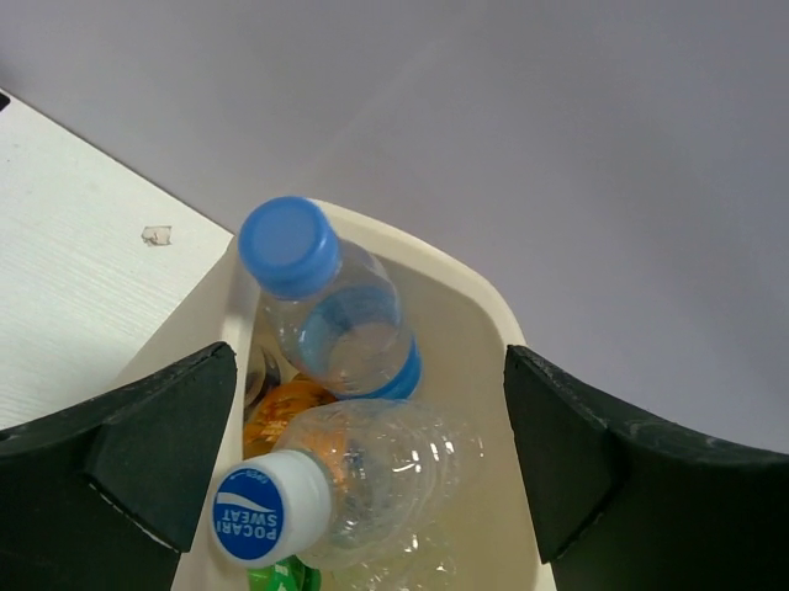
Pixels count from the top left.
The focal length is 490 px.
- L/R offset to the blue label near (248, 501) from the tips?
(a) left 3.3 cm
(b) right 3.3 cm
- (a) left 3.3 cm
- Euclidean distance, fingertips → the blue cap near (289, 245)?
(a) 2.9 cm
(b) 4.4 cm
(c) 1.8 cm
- (b) 4.4 cm
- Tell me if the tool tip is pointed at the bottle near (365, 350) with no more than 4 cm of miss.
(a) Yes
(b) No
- (b) No
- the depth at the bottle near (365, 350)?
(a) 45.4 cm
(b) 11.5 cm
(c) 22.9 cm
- (c) 22.9 cm
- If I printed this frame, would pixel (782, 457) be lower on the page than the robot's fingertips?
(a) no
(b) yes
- (b) yes
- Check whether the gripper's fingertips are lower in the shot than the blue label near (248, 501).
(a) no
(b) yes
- (a) no
